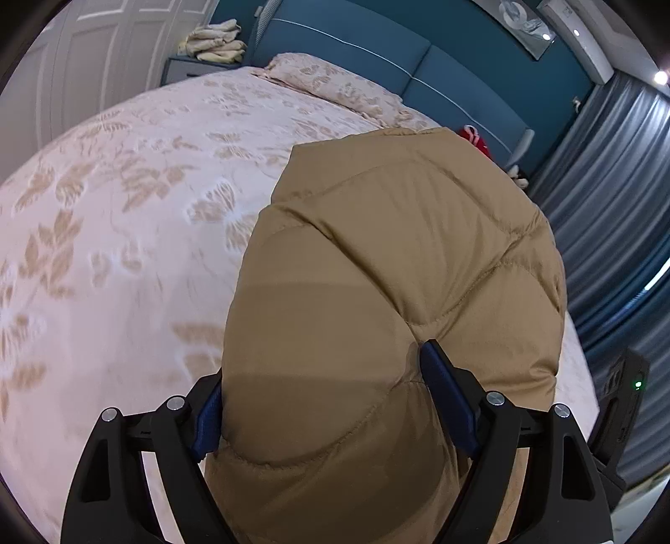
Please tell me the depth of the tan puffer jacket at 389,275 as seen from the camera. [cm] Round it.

The depth of the tan puffer jacket at 389,275 is 12 cm.

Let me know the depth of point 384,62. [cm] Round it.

The camera is separated from point 384,62 by 103 cm.

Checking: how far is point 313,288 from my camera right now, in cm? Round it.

Looking through the camera, point 313,288 is about 11 cm away.

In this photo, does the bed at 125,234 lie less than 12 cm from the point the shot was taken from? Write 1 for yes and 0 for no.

0

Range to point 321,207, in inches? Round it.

In this image, the depth of point 321,207 is roughly 5 in.

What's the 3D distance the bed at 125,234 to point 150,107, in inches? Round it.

The estimated distance from point 150,107 to the bed at 125,234 is 16 in.

